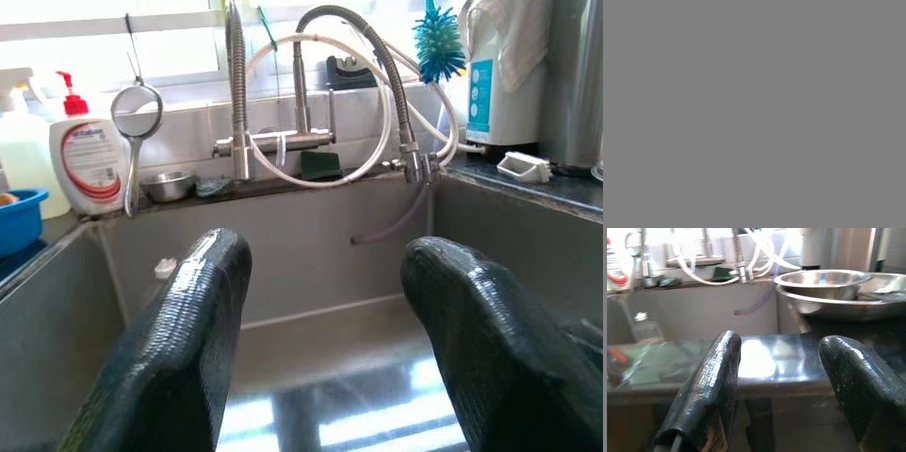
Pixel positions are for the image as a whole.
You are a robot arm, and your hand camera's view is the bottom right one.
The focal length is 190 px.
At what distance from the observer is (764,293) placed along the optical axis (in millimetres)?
588

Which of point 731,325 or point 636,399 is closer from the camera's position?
point 636,399

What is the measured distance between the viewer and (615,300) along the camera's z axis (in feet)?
1.971

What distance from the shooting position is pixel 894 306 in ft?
0.605

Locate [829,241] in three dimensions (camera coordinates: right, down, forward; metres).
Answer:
(0.143, -0.187, 0.375)

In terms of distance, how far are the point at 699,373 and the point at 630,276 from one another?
27.25 inches

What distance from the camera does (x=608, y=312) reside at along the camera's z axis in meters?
0.574

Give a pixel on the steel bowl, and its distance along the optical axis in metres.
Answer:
(822,277), 0.296 metres

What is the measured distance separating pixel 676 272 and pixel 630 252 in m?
0.149

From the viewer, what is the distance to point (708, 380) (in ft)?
0.201

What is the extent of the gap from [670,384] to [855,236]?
39.4 centimetres

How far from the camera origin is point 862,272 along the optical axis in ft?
0.847

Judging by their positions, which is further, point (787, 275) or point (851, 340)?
point (787, 275)

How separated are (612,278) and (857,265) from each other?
2.267ft

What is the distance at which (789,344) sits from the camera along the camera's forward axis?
0.561 ft

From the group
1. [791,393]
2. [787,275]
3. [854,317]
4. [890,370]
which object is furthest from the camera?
[787,275]

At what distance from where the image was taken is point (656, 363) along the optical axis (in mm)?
159

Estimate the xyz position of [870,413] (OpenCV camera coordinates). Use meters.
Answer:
(0.037, 0.025, 0.061)
